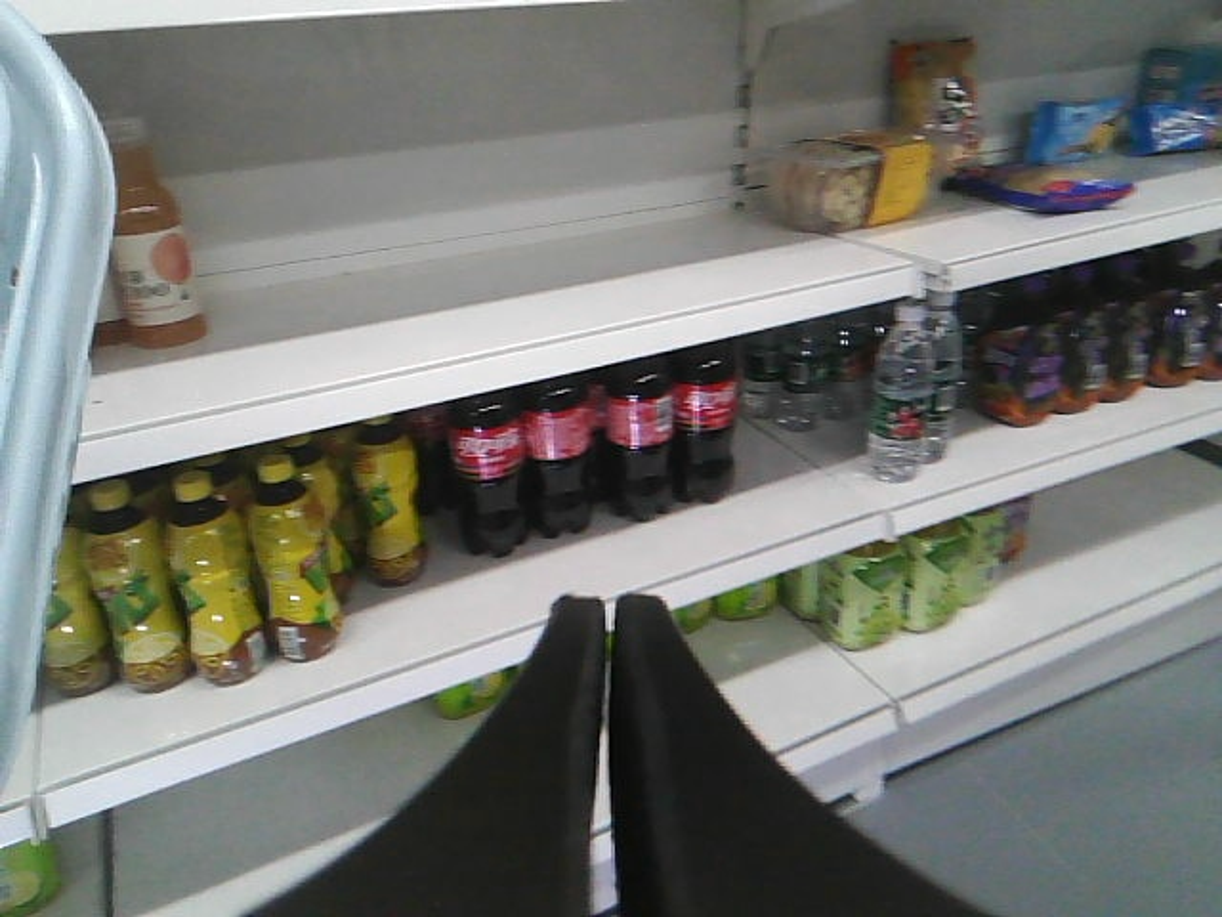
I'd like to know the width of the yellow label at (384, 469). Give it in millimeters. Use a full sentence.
Side to side, the width of the yellow label at (384, 469) is about 52 mm.
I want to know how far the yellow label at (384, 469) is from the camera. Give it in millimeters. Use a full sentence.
The range from the camera to the yellow label at (384, 469) is 945 mm.
